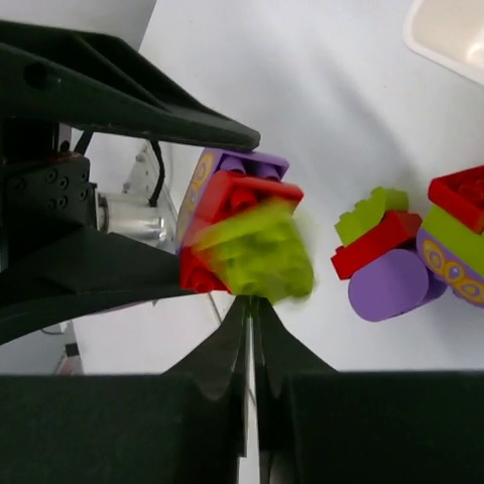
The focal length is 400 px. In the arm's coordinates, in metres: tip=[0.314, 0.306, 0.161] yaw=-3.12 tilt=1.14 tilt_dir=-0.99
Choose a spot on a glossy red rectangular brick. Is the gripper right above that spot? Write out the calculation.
Glossy red rectangular brick: pixel (395, 231)
Going straight down, the gripper lands at: (430, 284)
Gap right in the image ≈ -0.021 m
Gap up in the image ≈ 0.033 m
Image right, in the arm's axes = (cos(yaw), sin(yaw)) = (cos(-3.12), sin(-3.12)) = (-1.000, -0.022)
Image up, in the arm's axes = (-sin(yaw), cos(yaw)) = (0.022, -1.000)
Move = gap right × image right + gap up × image up = -0.021 × (-1.000, -0.022) + 0.033 × (0.022, -1.000) = (0.022, -0.033) m
Target = tip + move = (0.314, 0.306) + (0.022, -0.033) = (0.336, 0.273) m
Distance to move = √(0.022² + (-0.033)²) = 0.040 m
Lined up (within 0.02 m)? 0.040 ≥ 0.02, so no
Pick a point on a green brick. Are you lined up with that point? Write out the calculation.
Green brick: pixel (368, 212)
Going straight down, the gripper lands at: (430, 284)
Gap right in the image ≈ -0.042 m
Gap up in the image ≈ 0.048 m
Image right, in the arm's axes = (cos(yaw), sin(yaw)) = (cos(-3.12), sin(-3.12)) = (-1.000, -0.022)
Image up, in the arm's axes = (-sin(yaw), cos(yaw)) = (0.022, -1.000)
Move = gap right × image right + gap up × image up = -0.042 × (-1.000, -0.022) + 0.048 × (0.022, -1.000) = (0.043, -0.047) m
Target = tip + move = (0.314, 0.306) + (0.043, -0.047) = (0.357, 0.259) m
Distance to move = √(0.043² + (-0.047)²) = 0.064 m
Lined up (within 0.02 m)? 0.064 ≥ 0.02, so no
